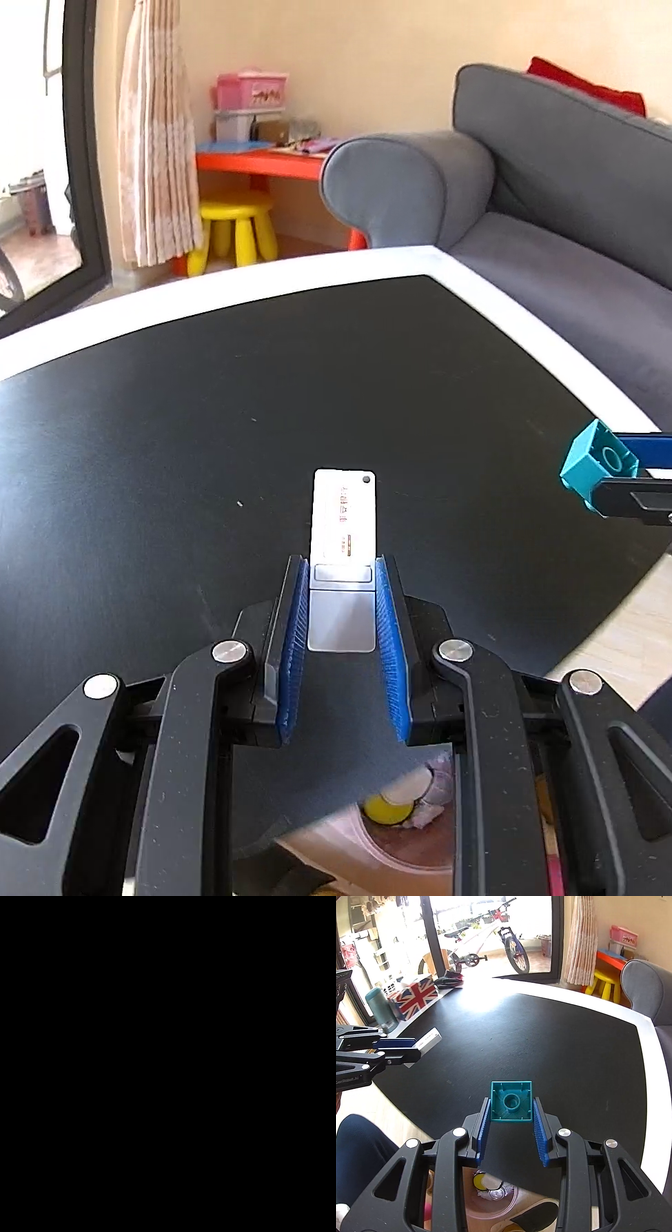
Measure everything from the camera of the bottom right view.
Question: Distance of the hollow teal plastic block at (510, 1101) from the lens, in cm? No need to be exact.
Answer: The depth is 12 centimetres.

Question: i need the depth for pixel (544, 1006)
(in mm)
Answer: It's about 400 millimetres away.

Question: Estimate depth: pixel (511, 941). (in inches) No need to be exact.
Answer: Estimated at 51 inches.

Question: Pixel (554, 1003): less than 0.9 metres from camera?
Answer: yes

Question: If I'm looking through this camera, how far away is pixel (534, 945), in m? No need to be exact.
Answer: I'd estimate 2.03 metres.

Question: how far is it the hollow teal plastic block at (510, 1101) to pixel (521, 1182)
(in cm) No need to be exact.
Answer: It's about 14 centimetres.

